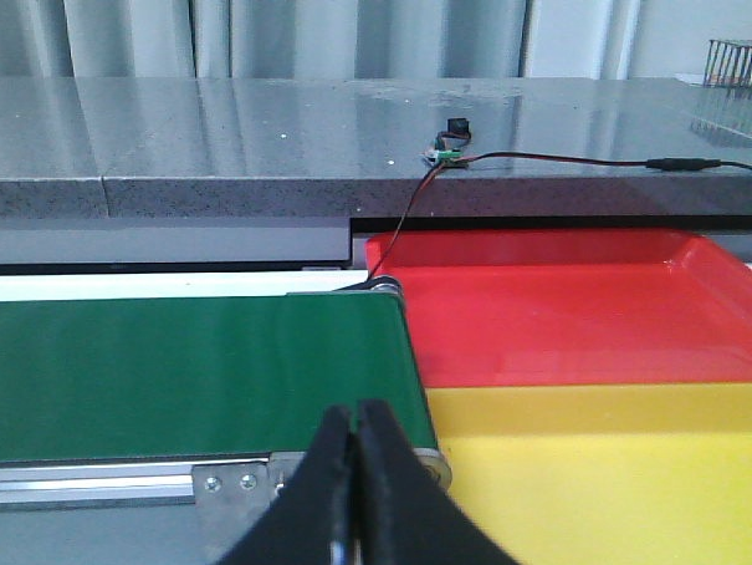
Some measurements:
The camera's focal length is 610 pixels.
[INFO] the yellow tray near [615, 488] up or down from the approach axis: down
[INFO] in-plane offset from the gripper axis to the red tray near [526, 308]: right: 0.147 m / down: 0.135 m
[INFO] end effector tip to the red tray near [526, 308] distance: 0.444 m
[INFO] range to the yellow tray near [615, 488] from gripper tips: 0.281 m
